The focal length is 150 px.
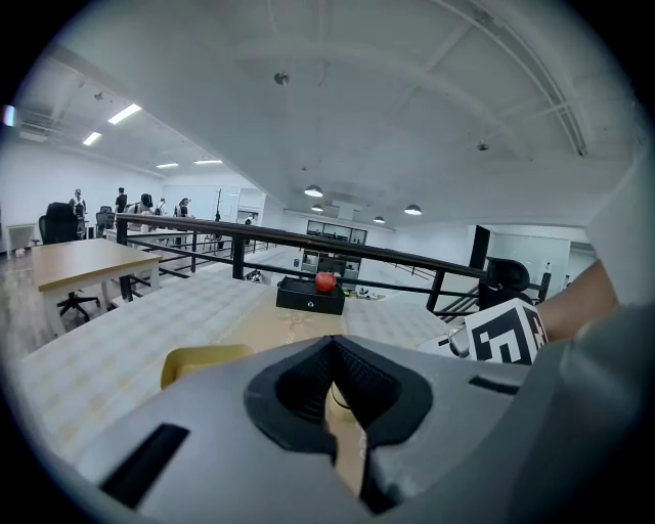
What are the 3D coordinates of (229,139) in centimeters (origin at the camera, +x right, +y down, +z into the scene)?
(-179.4, -216.5, 207.3)

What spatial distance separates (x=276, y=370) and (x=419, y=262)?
1110 millimetres

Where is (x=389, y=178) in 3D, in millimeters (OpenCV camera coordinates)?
(1901, -2595, 4421)

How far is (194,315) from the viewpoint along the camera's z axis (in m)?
0.347

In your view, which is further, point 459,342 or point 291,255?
point 291,255

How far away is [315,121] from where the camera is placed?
2730 mm

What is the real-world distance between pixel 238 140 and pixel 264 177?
65.33 inches

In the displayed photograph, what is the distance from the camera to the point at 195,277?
58.5 cm

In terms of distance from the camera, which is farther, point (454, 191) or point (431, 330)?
point (454, 191)

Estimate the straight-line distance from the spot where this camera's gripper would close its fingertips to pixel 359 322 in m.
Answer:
0.464

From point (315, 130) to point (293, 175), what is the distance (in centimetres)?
224.6

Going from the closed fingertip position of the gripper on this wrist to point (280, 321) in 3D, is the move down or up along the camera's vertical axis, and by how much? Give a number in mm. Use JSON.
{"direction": "down", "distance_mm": 137}

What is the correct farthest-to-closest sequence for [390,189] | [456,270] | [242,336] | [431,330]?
1. [390,189]
2. [456,270]
3. [431,330]
4. [242,336]

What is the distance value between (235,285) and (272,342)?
1.328 feet

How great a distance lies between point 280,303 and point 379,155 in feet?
14.628

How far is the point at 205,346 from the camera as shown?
0.220 m

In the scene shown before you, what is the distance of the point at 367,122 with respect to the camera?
2.583 m

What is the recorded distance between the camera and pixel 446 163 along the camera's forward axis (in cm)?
299.3

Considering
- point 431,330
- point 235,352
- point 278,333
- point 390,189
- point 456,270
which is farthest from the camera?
point 390,189

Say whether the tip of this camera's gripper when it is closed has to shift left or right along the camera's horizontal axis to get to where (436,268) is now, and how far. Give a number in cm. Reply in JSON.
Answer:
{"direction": "right", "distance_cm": 76.7}

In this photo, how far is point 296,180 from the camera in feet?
17.634

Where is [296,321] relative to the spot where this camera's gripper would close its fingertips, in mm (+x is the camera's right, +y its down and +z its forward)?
(-113, 142, 352)

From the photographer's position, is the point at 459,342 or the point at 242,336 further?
the point at 242,336

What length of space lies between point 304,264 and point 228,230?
701.5 centimetres

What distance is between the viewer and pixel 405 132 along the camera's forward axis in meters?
2.590

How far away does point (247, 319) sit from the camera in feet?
1.348

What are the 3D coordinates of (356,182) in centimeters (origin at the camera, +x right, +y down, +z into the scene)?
(94.4, -270.7, 504.3)
